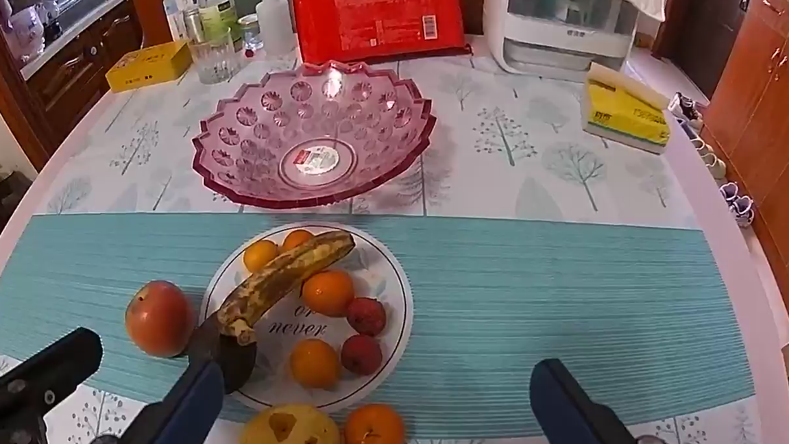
Prompt: Hauling the larger orange at <329, 290> over to the apple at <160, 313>, which side of the larger orange at <329, 290> is the trailing side, right or left?
(1) right
(2) left
Response: 1

Prompt: If the apple were shoved sideways into the larger orange at <329, 290>, which side of the apple would take the hit, left or right, as the camera sees it?
(1) right
(2) left
Response: 1

